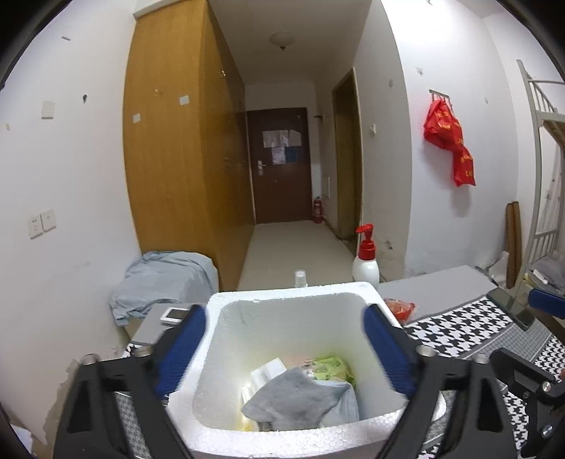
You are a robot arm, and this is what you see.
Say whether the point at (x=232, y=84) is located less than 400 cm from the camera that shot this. yep
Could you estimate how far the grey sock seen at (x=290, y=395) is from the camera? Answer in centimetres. 18 cm
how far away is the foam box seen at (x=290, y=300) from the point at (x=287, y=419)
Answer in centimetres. 13 cm
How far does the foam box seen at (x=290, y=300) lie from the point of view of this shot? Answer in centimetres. 22 cm
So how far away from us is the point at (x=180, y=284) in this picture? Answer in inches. 40 in
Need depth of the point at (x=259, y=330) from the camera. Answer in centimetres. 23 cm
